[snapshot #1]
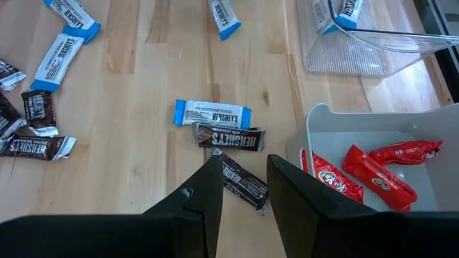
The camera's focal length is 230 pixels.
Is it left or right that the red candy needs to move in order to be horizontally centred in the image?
Left.
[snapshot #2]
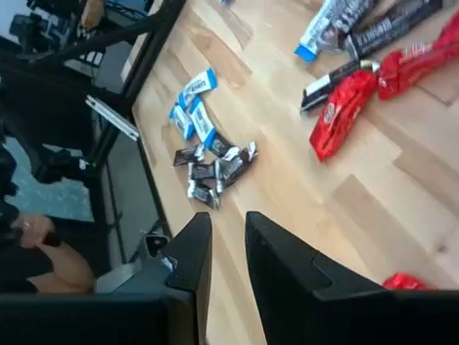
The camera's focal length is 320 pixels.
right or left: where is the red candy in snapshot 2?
Right.
